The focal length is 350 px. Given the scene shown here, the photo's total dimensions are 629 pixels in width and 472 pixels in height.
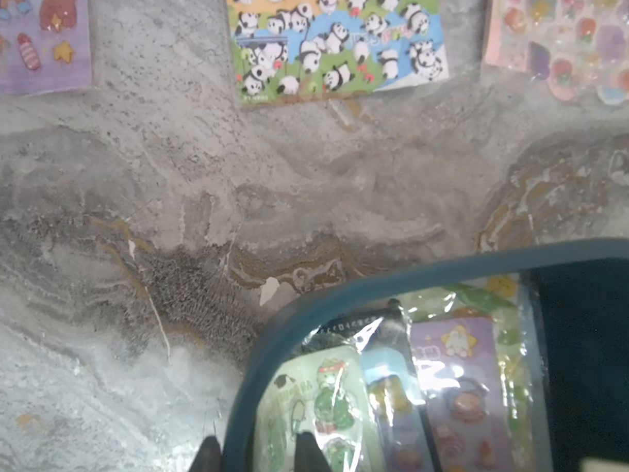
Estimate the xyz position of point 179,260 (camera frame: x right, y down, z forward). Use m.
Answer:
(-0.059, 0.010, 0.142)

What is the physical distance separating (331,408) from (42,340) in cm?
12.0

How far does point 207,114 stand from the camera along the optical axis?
5.73 inches

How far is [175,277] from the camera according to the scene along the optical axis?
0.141m

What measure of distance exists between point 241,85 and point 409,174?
8.4 cm

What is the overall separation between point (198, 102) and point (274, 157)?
0.039 m

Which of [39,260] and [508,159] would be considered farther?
[508,159]

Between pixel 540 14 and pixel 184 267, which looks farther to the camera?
pixel 540 14

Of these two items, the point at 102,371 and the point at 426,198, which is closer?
the point at 102,371

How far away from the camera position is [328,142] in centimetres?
16.0

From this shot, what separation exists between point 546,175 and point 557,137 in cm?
1.8

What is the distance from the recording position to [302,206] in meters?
0.157

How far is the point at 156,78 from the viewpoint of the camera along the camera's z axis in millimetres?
140

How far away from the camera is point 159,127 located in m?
0.140

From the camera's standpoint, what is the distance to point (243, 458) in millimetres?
77

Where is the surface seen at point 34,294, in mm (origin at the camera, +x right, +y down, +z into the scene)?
(-116, 23, 125)

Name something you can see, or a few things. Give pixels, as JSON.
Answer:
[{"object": "storage box", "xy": [471, 264]}]

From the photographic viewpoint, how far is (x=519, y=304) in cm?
15.2
